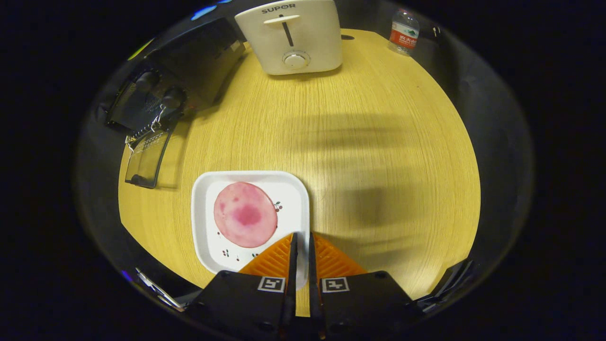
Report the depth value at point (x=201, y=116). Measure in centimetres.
roughly 21.6 centimetres
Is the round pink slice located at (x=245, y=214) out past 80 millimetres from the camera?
yep
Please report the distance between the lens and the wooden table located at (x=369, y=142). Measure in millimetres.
roughly 154 millimetres
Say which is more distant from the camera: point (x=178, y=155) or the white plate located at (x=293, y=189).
point (x=178, y=155)
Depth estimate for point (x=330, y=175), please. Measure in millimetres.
roughly 152 millimetres
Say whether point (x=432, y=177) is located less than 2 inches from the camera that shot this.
nope
